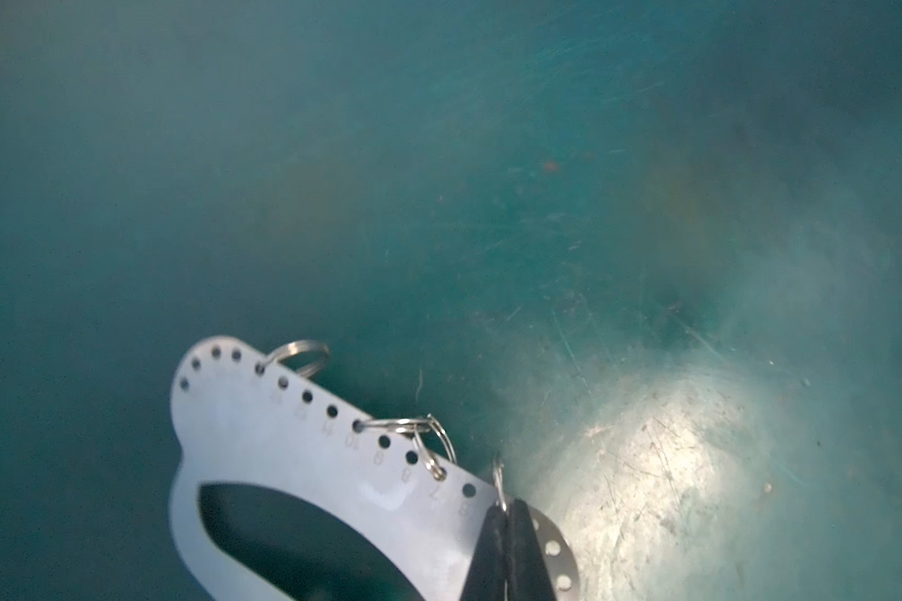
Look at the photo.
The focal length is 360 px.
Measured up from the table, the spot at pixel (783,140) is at 0 mm.
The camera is 149 mm above the table.
